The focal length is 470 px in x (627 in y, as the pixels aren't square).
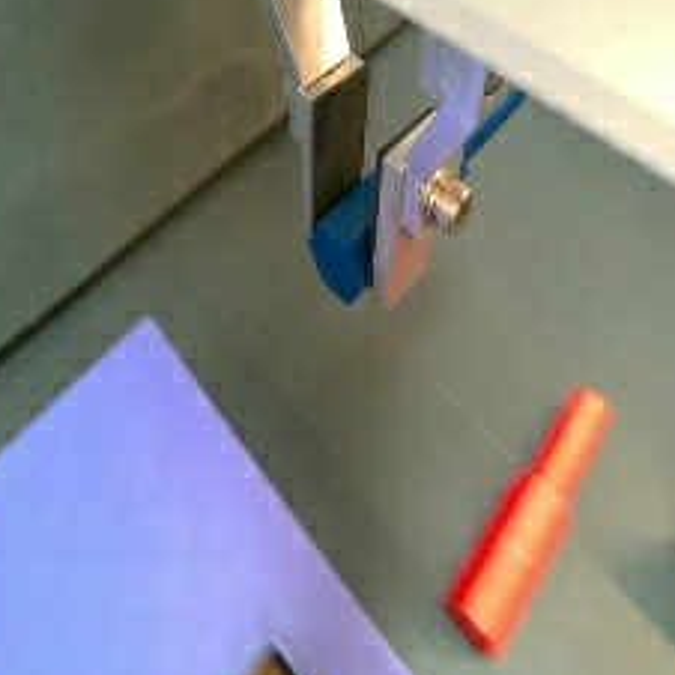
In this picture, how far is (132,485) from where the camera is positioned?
0.498 ft

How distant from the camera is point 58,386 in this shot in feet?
0.735

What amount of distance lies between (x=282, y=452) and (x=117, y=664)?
0.096 meters

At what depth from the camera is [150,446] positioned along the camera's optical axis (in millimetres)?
157

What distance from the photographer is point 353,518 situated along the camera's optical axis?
20.4 cm

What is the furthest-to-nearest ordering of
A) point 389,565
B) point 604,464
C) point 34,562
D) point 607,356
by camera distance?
point 607,356 > point 604,464 > point 389,565 > point 34,562

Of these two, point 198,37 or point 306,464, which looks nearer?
point 306,464

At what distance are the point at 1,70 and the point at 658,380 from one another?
13.28 inches

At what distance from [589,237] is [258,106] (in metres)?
0.206

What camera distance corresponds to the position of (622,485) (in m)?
0.215

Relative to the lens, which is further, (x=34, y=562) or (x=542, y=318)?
(x=542, y=318)

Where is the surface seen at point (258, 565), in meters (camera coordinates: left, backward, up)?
(0.024, -0.143, -0.053)

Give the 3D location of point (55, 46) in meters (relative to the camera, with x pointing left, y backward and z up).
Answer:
(0.137, -0.223, 0.106)

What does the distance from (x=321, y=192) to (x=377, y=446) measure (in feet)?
0.338

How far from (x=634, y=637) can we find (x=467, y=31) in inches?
7.92

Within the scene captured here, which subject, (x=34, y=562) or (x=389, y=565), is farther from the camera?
(x=389, y=565)

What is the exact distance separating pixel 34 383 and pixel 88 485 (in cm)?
10.1

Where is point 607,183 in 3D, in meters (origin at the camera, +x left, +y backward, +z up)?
(-0.169, -0.293, 0.072)

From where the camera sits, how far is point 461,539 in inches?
7.97

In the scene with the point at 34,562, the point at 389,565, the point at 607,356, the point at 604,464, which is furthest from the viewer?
the point at 607,356

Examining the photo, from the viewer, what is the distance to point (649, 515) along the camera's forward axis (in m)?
0.210

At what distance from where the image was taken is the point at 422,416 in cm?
22.5

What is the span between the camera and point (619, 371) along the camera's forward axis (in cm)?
23.9
